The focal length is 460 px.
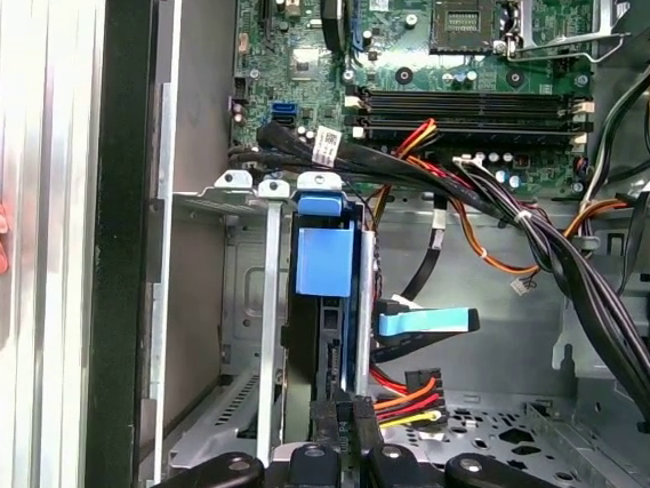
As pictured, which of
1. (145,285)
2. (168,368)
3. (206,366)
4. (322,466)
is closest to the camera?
(322,466)

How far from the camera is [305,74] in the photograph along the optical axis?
31.7 centimetres

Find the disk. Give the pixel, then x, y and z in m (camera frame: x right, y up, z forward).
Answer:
(325,255), at (0.000, -0.004, 0.177)

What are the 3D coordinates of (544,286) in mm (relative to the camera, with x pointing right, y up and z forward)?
(155, -30, 323)

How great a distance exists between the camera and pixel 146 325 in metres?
0.169

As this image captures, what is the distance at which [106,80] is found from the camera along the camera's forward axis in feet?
0.539

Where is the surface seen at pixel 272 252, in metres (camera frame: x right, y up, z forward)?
(-0.021, -0.003, 0.181)

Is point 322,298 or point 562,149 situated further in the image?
point 562,149

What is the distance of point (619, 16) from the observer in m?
0.279

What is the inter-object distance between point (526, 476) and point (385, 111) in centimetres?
24.5

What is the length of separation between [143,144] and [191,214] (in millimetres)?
94

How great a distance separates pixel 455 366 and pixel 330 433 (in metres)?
0.220

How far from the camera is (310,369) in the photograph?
18.2 centimetres

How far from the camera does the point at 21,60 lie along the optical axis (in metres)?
0.350

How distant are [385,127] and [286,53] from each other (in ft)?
0.301

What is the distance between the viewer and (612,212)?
269mm

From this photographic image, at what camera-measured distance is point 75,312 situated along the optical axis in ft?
1.142

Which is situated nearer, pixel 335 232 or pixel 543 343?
pixel 335 232

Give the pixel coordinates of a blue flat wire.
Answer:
(426, 321)
